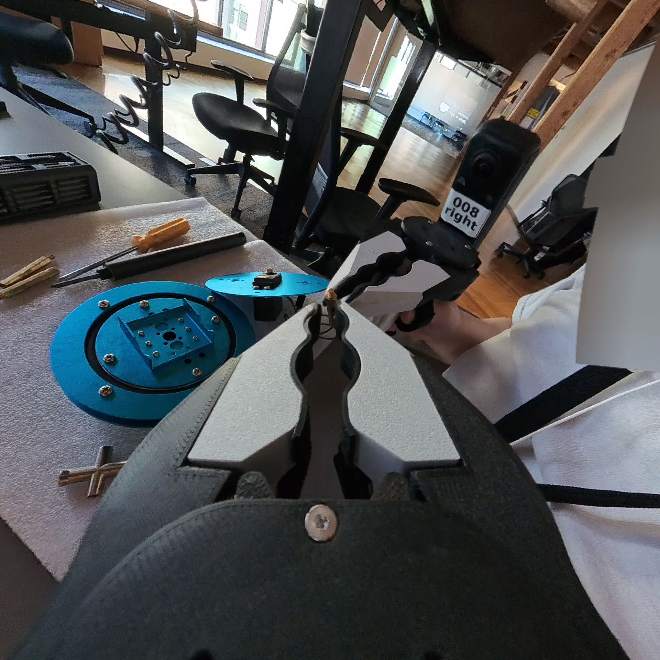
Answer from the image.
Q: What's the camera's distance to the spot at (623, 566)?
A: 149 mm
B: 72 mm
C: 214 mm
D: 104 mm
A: A
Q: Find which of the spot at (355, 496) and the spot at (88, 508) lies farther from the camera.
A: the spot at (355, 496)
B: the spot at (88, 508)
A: A
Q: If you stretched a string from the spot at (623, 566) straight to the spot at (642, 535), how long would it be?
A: 20 mm
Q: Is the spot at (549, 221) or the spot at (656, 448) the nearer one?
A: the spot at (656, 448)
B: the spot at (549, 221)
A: A
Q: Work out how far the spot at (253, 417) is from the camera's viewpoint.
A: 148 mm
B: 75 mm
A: B
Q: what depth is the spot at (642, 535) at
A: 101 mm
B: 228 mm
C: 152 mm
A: C
